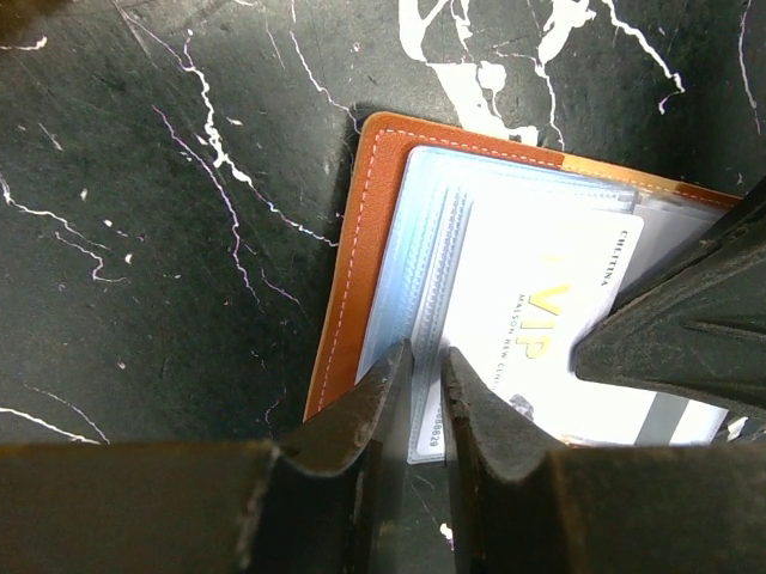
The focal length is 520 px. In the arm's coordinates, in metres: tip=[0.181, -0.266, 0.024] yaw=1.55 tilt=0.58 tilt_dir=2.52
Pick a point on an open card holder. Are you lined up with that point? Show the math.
Open card holder: at (346, 275)
Spot straight below the gripper: (418, 347)
Offset right in the image ≈ -0.019 m
Offset up in the image ≈ 0.024 m
Image right, in the arm's axes = (cos(yaw), sin(yaw)) = (cos(1.55), sin(1.55)) = (0.021, 1.000)
Image up, in the arm's axes = (-sin(yaw), cos(yaw)) = (-1.000, 0.021)
Move = offset right · image right + offset up · image up = -0.019 · (0.021, 1.000) + 0.024 · (-1.000, 0.021) = (-0.024, -0.018) m
Target = tip + move = (0.181, -0.266) + (-0.024, -0.018) = (0.157, -0.284) m
Length of the move = √((-0.024)² + (-0.018)²) = 0.030 m
Lined up (within 0.02 m)? 0.030 ≥ 0.02, so no
